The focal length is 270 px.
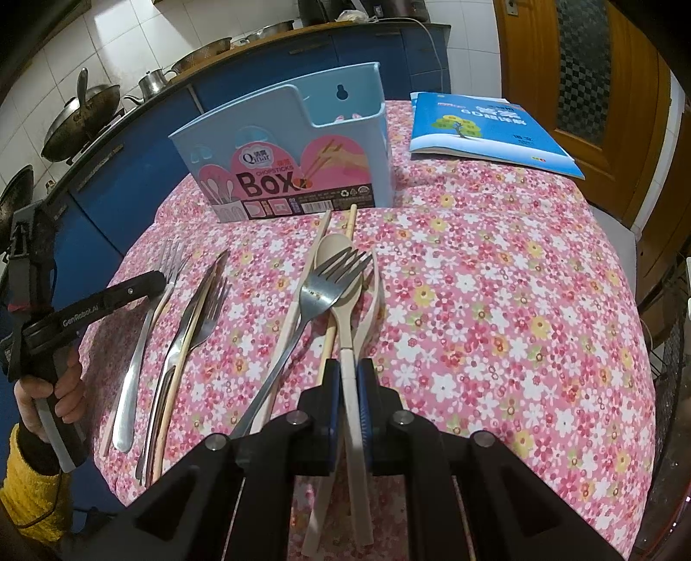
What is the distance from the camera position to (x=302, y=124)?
0.150m

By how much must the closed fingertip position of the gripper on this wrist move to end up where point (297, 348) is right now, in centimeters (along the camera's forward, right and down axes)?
(1.8, -2.9, -0.9)

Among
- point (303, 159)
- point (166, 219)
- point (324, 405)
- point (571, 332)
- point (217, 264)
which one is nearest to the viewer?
point (324, 405)

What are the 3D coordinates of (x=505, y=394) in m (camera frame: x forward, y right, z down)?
(0.105, 0.077, 0.045)

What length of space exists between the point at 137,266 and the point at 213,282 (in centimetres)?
18.0

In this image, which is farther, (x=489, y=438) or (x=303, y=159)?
(x=303, y=159)

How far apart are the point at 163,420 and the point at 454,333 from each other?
0.189 metres

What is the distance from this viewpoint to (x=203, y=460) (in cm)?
5.6

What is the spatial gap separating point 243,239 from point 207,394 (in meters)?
0.135

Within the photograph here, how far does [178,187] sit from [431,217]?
0.415 m

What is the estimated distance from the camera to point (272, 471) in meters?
0.056

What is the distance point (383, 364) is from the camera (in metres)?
0.130

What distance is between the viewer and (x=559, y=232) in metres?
0.145

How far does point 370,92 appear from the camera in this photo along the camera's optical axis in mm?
161

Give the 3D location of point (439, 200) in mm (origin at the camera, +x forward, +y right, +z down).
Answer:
(211, 81, -87)

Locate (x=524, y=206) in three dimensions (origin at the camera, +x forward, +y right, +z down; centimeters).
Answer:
(17.7, 15.0, -7.9)

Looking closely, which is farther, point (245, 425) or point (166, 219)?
point (166, 219)

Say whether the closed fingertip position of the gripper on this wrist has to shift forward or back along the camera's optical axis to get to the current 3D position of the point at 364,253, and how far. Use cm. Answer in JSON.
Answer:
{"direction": "forward", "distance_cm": 3.9}

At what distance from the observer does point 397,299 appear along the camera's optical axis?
149mm

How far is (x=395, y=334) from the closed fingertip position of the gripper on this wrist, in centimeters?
3.2

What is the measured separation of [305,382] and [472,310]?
97 mm

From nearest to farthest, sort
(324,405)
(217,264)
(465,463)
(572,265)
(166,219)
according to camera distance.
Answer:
1. (465,463)
2. (324,405)
3. (572,265)
4. (217,264)
5. (166,219)

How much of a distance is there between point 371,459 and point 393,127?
0.358m

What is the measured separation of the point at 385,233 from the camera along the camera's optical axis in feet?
0.584

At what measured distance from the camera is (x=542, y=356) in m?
0.108

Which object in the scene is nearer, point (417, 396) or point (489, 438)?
point (489, 438)

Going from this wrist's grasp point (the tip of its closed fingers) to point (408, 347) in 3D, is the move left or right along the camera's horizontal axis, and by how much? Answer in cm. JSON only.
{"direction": "right", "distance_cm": 3.1}
